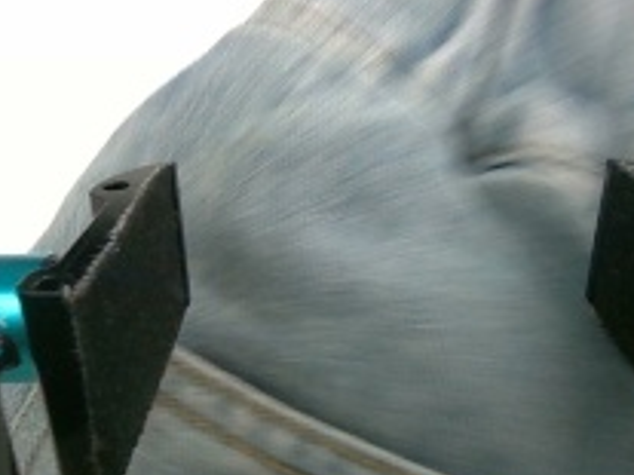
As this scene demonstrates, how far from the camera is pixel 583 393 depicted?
0.138 meters

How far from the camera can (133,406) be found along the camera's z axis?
8.7 centimetres

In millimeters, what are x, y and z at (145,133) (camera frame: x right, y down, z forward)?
(-50, -31, 198)

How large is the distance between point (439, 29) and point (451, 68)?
0.019m

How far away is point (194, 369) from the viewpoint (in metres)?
0.152

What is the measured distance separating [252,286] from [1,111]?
0.351 ft

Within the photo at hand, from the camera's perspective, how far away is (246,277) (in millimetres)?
168

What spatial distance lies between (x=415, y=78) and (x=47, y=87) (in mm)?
117

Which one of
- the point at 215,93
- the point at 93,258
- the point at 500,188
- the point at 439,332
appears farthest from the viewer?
the point at 215,93

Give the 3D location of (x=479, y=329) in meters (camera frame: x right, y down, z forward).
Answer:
(0.038, 0.021, 0.154)

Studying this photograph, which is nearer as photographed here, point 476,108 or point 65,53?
point 476,108

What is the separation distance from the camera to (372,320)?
15.8 cm

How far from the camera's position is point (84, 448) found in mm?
77

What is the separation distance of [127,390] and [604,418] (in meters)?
0.097

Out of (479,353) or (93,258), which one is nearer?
(93,258)

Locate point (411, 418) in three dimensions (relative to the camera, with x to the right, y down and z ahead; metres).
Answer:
(0.020, 0.038, 0.139)

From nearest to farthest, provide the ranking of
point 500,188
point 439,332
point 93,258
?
point 93,258, point 439,332, point 500,188

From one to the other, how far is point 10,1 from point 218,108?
10.3 centimetres

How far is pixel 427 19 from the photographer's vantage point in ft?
0.714

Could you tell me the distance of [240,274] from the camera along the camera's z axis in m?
0.169

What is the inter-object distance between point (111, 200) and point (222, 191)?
8.6 centimetres

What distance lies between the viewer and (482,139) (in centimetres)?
18.8

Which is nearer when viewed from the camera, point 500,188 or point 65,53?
point 500,188
